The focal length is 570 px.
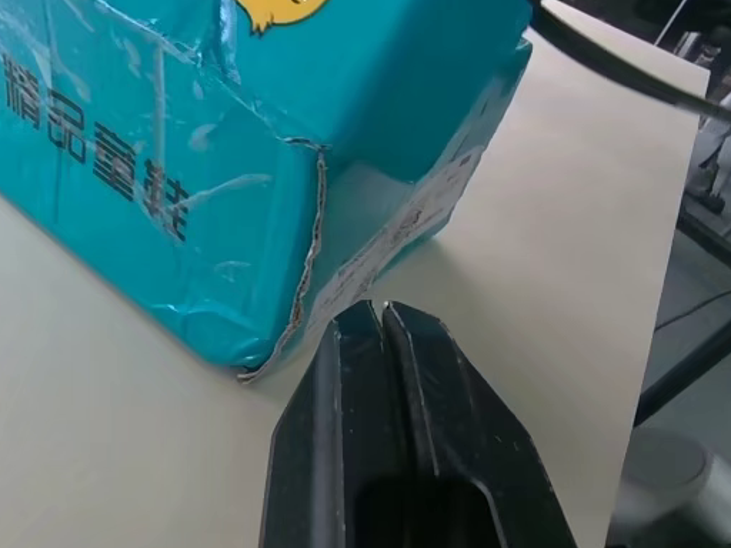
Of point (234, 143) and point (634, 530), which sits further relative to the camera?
point (634, 530)

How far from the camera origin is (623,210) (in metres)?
0.312

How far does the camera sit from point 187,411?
15.6 cm

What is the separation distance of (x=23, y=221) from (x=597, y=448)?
21.0 centimetres

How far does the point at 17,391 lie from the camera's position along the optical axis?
0.480ft

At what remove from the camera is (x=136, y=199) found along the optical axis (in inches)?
5.97

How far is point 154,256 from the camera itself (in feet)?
0.521

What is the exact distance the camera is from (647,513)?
1.103 feet

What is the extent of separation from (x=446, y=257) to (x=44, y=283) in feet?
0.496

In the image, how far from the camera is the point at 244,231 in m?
0.133

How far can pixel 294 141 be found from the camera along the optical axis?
11.5cm

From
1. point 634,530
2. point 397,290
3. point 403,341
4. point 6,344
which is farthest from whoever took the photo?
point 634,530

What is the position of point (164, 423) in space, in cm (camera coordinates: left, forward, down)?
(5.6, 15.2, 4.2)

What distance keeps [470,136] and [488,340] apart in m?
0.081

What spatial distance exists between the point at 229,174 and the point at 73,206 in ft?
0.241

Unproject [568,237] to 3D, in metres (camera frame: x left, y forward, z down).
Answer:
(-0.097, 0.277, -0.018)

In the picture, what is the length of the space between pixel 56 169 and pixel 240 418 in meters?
0.094

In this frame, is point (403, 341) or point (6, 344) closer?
point (403, 341)

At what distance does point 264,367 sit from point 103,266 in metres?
0.064

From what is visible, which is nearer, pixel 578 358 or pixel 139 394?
pixel 139 394

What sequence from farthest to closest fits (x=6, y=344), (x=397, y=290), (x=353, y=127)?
(x=397, y=290)
(x=6, y=344)
(x=353, y=127)

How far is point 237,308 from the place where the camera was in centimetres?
15.0

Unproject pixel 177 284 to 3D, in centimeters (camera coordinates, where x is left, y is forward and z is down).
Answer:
(5.4, 15.9, 0.3)
